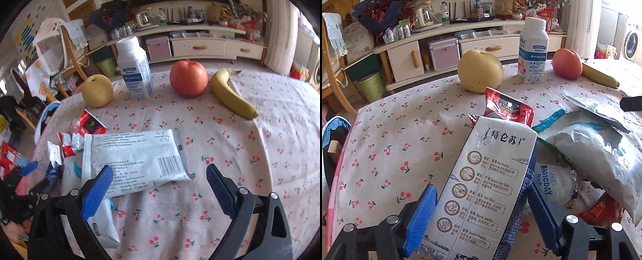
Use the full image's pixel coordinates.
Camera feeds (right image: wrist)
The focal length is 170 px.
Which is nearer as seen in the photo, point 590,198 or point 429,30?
point 590,198

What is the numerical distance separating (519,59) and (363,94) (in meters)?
1.430

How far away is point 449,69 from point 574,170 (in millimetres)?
1259

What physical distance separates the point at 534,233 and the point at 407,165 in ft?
0.544

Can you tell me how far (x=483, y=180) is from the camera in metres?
0.107

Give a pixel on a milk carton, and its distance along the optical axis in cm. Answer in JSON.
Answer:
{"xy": [485, 197], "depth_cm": 10.0}

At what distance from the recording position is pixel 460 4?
46.68 inches

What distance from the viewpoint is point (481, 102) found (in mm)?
276

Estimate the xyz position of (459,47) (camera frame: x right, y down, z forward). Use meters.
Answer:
(-0.169, -0.647, 1.167)

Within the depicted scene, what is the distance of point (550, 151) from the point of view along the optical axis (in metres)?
0.192

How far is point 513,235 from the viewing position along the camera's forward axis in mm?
97

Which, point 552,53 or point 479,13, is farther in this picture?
point 552,53

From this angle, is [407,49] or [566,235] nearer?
[566,235]

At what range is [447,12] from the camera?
1130mm

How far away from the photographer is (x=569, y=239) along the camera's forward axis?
0.054 meters

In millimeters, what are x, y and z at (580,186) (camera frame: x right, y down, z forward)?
(111, 61, 154)

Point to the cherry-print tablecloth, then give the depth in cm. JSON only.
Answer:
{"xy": [399, 140], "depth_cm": 22.2}

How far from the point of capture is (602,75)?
31.2cm

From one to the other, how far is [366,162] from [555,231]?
0.246 meters
